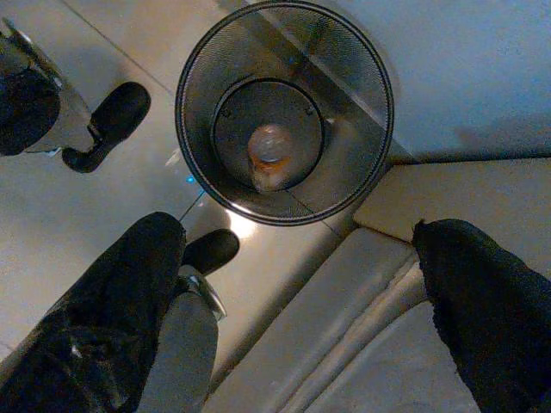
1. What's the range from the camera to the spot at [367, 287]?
0.470 m
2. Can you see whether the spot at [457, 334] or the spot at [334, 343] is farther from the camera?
the spot at [334, 343]
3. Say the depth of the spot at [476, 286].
0.075 m
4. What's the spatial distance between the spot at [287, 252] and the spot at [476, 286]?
0.614 m
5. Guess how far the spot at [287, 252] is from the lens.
0.683 m
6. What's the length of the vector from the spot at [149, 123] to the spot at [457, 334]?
0.610 m
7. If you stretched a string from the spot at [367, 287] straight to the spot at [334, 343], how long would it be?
0.086 m
